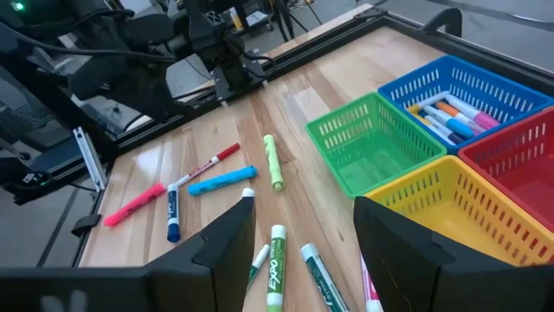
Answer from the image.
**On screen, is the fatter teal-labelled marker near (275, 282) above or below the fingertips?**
below

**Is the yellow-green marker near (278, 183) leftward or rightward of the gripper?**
left

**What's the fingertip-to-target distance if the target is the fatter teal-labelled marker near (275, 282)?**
about 22.0 cm

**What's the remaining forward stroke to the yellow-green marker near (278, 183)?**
about 26.9 cm

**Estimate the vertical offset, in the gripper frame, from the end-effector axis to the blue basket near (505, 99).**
up: 0.6 cm

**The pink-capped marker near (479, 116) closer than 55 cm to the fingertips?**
yes

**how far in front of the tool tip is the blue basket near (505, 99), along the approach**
about 23.3 cm

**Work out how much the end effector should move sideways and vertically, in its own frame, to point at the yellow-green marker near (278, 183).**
left: 1.1 cm, down: 12.0 cm

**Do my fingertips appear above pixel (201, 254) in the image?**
yes

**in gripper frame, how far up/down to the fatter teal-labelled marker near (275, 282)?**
down: 17.2 cm

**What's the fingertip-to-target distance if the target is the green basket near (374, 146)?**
about 31.8 cm

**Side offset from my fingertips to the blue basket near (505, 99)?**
right: 25.4 cm

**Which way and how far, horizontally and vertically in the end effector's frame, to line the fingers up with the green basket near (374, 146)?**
right: 12.6 cm, down: 6.9 cm

